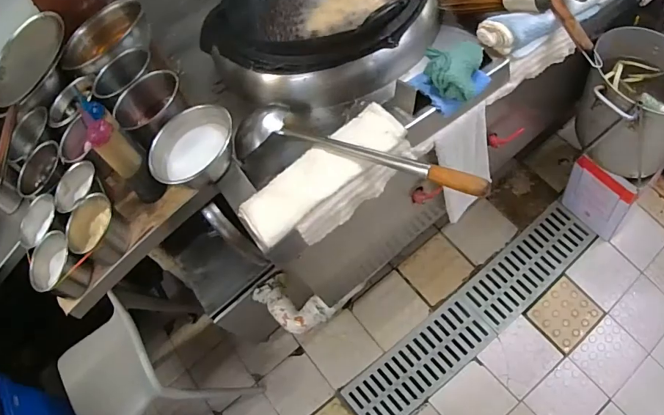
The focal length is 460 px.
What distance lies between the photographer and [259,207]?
73.8cm

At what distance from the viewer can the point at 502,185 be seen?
155.7cm

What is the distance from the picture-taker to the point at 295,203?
2.388 feet

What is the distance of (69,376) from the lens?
1138mm

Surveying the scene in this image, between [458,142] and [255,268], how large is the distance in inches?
24.45

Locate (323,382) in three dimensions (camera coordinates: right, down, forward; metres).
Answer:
(-0.043, 0.578, 1.431)

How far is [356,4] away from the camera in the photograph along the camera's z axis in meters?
0.906

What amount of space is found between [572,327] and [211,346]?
4.157ft

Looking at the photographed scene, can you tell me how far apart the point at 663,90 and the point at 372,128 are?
2.857ft

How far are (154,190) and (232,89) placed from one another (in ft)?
1.033

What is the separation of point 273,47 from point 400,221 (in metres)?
0.754

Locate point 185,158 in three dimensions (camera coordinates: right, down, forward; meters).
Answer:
(-0.273, -0.089, 0.804)

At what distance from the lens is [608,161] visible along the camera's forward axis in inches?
44.12

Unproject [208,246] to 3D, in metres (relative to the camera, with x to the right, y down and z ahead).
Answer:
(-0.343, 0.102, 1.211)

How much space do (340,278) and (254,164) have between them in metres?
0.370

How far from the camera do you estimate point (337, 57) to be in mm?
828

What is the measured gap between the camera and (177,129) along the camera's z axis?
0.814 m

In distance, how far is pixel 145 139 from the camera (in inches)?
32.46
